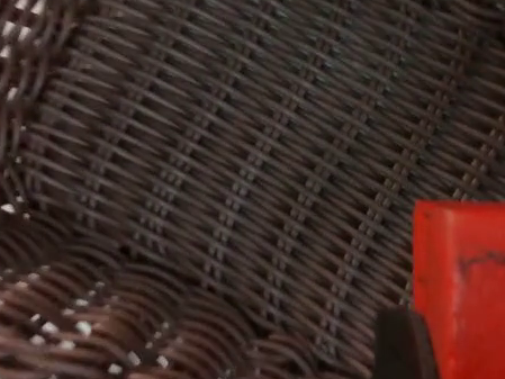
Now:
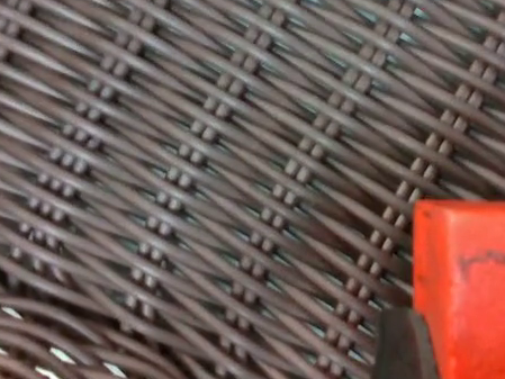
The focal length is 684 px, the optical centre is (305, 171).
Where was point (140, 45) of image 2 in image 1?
[217, 108]
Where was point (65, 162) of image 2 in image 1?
[170, 179]
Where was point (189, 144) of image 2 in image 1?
[246, 168]
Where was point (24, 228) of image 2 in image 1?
[142, 220]
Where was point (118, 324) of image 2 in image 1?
[199, 283]
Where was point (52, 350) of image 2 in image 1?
[159, 296]
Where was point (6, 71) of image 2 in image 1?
[134, 123]
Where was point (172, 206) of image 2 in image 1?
[235, 207]
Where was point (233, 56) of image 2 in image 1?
[274, 115]
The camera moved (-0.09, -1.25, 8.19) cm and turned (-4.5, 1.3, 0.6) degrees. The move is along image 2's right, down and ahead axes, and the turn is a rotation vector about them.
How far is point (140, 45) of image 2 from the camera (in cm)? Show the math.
Same point in image 1: (217, 108)
Lens distortion: small
With the camera's turn undone = (217, 108) rotated by (4.5, -1.3, -0.6) degrees = (199, 54)
Shift in x = 199 − 140 = 59 px
Pixels from centre = 199 − 305 = -106 px
Depth = (focal length × move right − pixels from centre × move ahead) / shift = (684 × (-0.09) − (-106) × 8.19) / 59 = (-61.56 − (-868.14)) / 59 = 806.58 / 59 = 13.7 cm
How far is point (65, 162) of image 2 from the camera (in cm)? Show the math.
Same point in image 1: (170, 179)
Lens distortion: small
With the camera's turn undone = (170, 179) rotated by (4.5, -1.3, -0.6) degrees = (153, 127)
Shift in x = 153 − 65 = 88 px
Pixels from centre = 153 − 305 = -152 px
Depth = (focal length × move right − pixels from centre × move ahead) / shift = (684 × (-0.09) − (-152) × 8.19) / 88 = (-61.56 − (-1244.88)) / 88 = 1183.32 / 88 = 13.4 cm
